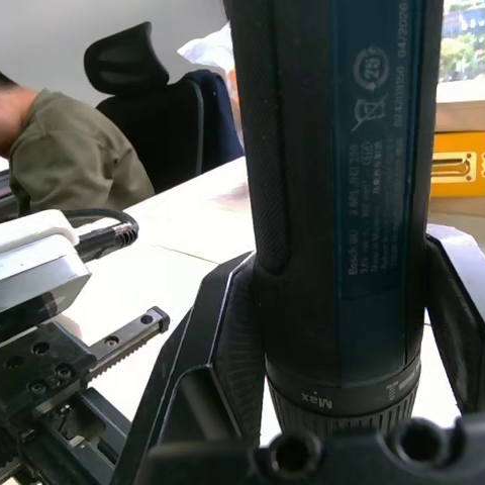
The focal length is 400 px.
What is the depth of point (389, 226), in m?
0.069
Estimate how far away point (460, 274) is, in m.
0.067
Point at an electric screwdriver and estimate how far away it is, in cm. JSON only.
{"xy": [337, 75], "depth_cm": 5.9}
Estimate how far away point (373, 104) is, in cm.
6.1
